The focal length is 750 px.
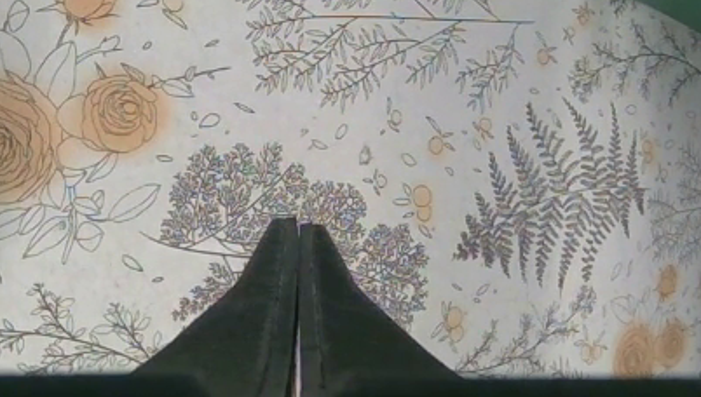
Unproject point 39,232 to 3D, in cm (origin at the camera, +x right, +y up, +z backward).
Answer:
(-9.8, -1.1, -23.2)

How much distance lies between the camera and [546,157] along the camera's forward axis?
386mm

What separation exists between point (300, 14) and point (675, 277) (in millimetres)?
306

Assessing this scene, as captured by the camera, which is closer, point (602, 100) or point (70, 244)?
point (70, 244)

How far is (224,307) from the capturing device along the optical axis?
0.330 feet

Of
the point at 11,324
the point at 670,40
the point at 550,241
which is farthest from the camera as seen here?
the point at 670,40

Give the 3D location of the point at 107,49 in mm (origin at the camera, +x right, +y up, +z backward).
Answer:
(-81, 49, -241)

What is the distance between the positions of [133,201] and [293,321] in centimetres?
16.8

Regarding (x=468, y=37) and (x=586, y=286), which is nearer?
(x=468, y=37)

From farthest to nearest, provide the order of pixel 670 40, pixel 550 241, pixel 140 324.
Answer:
pixel 670 40 > pixel 550 241 > pixel 140 324

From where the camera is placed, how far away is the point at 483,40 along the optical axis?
35.4 centimetres

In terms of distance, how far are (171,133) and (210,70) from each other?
2.7 cm

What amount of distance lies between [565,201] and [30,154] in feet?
0.893

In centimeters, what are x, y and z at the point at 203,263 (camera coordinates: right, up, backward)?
(-5.3, -2.3, -26.9)

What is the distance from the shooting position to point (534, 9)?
0.376m

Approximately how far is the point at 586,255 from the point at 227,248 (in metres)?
0.219

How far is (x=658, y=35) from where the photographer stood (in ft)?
1.465

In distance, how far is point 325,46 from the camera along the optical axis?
29.7 cm

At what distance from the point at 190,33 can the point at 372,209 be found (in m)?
0.107

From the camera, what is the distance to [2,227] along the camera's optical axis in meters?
0.225

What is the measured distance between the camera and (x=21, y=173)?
22.7cm

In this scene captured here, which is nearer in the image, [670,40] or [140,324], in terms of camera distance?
[140,324]

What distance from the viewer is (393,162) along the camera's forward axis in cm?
32.2
